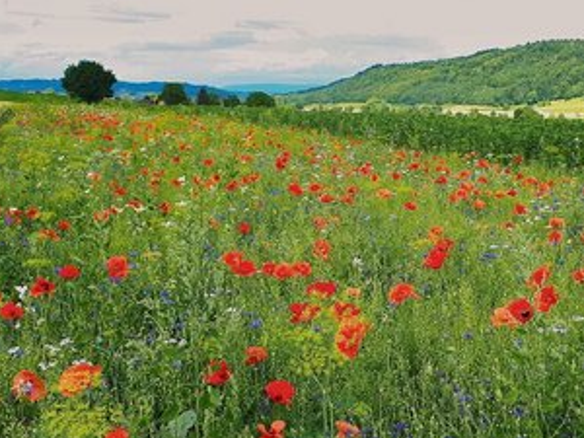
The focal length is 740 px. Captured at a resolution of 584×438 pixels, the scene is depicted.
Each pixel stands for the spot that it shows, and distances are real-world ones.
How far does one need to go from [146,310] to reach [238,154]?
8511 millimetres

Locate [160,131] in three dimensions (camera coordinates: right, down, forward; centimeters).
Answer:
(-313, -212, 1830)

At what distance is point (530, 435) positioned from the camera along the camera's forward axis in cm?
320

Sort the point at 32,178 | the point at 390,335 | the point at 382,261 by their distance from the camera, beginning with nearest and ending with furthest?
the point at 390,335
the point at 382,261
the point at 32,178

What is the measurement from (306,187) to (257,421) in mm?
6220

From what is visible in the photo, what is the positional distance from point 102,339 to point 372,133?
75.9ft

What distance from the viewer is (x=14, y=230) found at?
6822mm

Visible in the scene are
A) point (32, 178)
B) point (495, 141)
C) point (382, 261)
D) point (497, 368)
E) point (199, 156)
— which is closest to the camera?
point (497, 368)

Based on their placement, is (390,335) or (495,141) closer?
(390,335)

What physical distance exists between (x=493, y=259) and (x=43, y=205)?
4.62m

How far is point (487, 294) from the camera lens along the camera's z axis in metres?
5.56

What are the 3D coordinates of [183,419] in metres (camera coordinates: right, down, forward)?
(-0.44, 0.83, 3.14)

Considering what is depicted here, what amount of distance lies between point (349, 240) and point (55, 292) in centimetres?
259

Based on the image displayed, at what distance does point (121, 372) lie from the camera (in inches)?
173

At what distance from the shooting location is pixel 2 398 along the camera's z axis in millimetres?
3953

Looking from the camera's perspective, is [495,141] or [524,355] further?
[495,141]

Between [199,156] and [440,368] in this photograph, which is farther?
[199,156]

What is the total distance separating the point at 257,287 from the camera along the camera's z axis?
5512 millimetres

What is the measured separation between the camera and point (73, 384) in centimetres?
294

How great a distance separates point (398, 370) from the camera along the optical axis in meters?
4.10

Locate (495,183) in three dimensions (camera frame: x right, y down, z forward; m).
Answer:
(3.11, -0.53, 11.00)

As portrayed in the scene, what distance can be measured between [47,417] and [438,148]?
75.3 ft

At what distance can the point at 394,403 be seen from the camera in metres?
3.73
